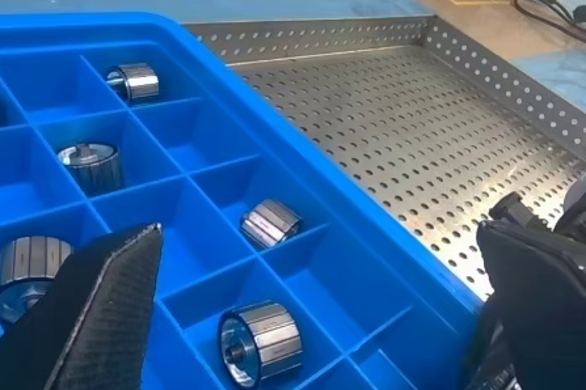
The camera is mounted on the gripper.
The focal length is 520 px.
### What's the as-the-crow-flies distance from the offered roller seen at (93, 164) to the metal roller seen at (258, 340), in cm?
11.2

